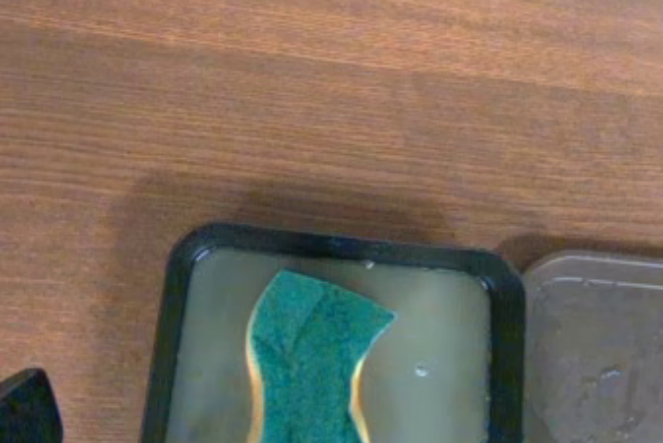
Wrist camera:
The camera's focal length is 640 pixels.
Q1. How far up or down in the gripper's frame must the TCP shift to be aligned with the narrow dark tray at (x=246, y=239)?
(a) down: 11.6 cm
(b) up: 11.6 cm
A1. (a)

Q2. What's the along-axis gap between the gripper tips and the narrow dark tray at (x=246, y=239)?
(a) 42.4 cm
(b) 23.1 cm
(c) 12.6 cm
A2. (b)

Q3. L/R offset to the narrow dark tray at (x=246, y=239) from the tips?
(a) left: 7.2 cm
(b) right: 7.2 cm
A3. (a)

